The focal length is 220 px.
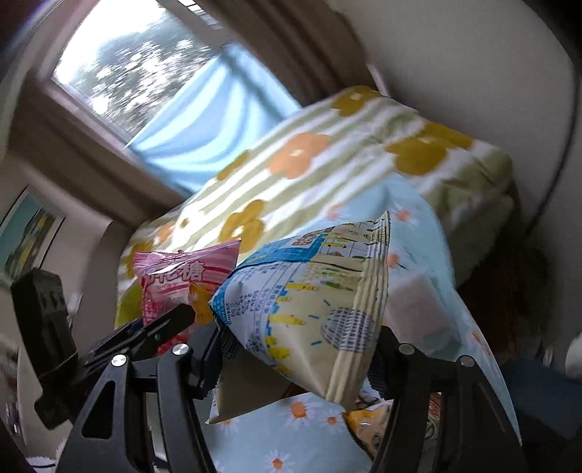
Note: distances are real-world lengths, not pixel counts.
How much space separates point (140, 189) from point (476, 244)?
1976 millimetres

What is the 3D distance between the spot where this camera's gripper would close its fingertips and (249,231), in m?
0.755

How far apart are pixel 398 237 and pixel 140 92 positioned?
70.86 inches

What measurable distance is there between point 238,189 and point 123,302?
0.753 metres

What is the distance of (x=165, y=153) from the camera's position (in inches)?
53.68

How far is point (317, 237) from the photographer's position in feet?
0.408

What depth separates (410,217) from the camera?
0.303m

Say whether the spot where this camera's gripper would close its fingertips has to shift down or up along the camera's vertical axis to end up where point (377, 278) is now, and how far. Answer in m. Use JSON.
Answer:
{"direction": "up", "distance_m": 0.023}

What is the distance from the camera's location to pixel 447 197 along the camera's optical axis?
41.5 centimetres

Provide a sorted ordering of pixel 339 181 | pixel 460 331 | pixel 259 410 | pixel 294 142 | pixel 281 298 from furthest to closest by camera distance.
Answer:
pixel 294 142
pixel 339 181
pixel 259 410
pixel 460 331
pixel 281 298

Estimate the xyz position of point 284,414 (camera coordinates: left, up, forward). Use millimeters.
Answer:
(10, -248, 264)

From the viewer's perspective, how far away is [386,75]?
885 millimetres

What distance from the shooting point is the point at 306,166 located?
0.846 m

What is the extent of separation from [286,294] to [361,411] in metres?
0.222

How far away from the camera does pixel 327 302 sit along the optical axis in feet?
0.275

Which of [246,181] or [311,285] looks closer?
[311,285]

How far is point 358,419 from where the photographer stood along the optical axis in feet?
0.621

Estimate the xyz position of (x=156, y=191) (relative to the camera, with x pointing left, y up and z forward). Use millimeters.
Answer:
(1037, 439, 1458)

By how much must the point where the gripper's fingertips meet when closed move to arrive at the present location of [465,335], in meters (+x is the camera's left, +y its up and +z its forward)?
(-0.178, -0.053, 0.034)

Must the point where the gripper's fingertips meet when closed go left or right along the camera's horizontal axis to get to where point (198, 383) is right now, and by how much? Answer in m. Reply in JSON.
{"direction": "left", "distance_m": 0.036}

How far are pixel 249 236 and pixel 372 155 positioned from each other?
53.7cm

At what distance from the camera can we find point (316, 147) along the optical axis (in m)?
0.870

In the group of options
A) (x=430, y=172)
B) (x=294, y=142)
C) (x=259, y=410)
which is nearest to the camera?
(x=259, y=410)

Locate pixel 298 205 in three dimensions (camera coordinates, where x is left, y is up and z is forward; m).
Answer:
(-0.026, 0.150, 0.775)

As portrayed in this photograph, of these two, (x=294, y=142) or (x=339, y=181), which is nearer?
(x=339, y=181)

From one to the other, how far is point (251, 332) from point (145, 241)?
1671 mm

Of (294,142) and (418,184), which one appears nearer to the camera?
(418,184)
